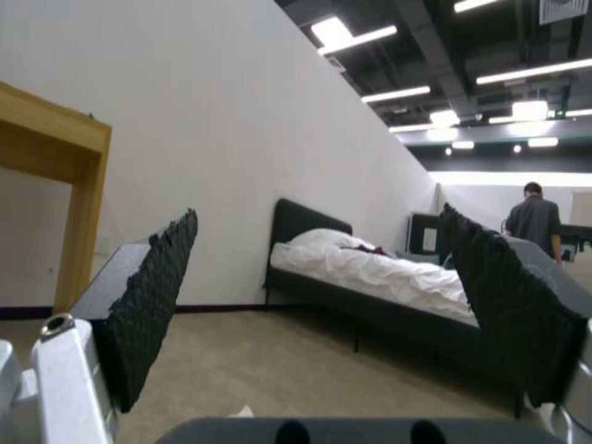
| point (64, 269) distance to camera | 1.55 m |
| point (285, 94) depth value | 2.95 m |
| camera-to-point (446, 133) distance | 7.71 m |
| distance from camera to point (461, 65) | 6.26 m |
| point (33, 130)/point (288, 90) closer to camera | Point (33, 130) |
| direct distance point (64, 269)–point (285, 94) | 2.11 m |
